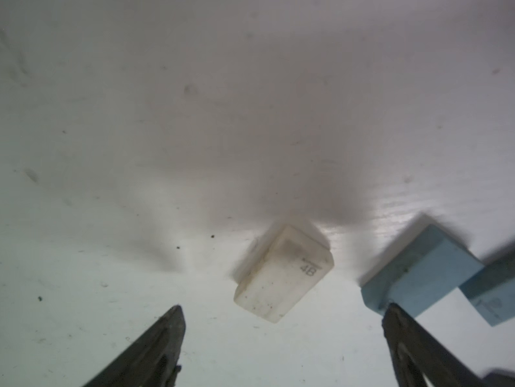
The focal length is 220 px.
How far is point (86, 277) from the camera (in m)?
0.112
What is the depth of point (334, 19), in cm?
6.2
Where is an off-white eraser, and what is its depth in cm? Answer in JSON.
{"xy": [295, 263], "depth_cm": 9.1}
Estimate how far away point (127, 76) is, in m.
0.070
